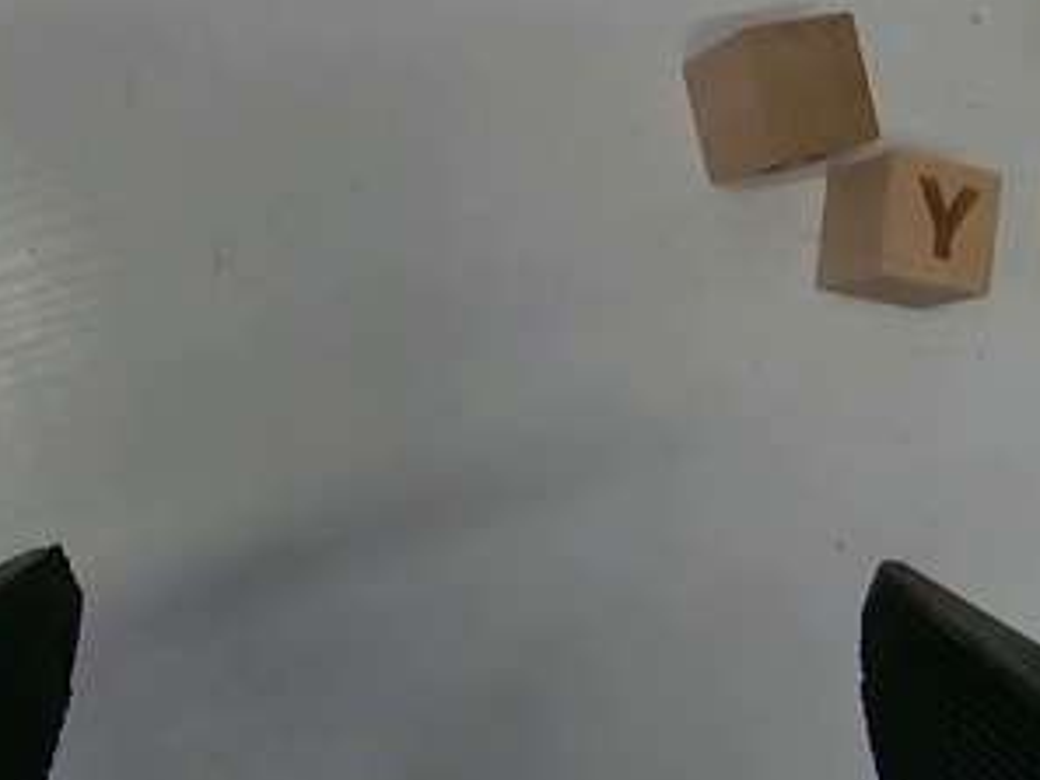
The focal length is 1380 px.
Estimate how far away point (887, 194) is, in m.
0.312
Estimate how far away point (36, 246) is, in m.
0.279
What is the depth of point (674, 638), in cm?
32.2
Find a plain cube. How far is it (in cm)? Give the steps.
Position in the image: (775, 96)
Edge pixels: (696, 117), (865, 74)
Size in the image = √((865 - 696)² + (117 - 74)²) = 174 px
Actual size ≈ 3.9 cm
Distance = focal length · actual size / size in the image = 1380 · 3.9 / 174 = 30.9 cm
